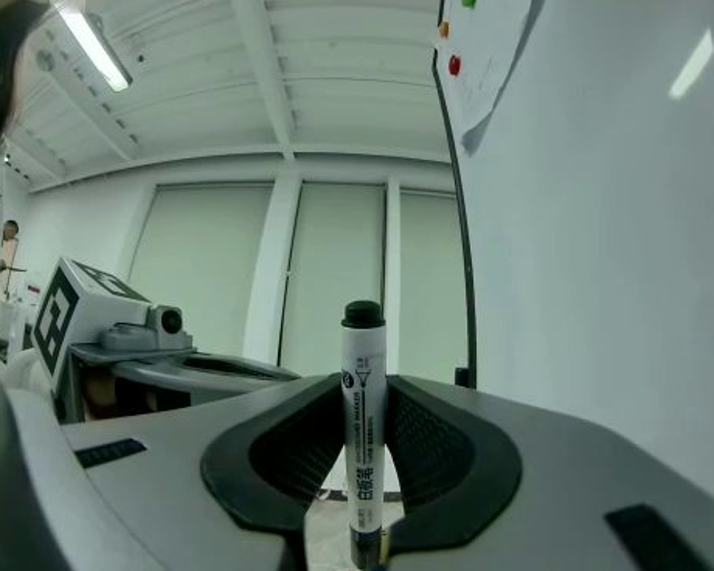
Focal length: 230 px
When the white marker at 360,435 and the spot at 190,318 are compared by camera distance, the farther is the spot at 190,318.
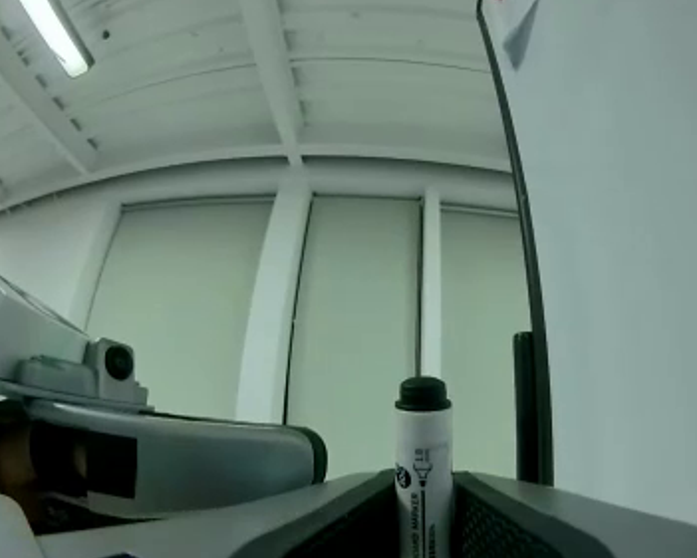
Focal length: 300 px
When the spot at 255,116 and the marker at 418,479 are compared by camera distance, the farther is the spot at 255,116.
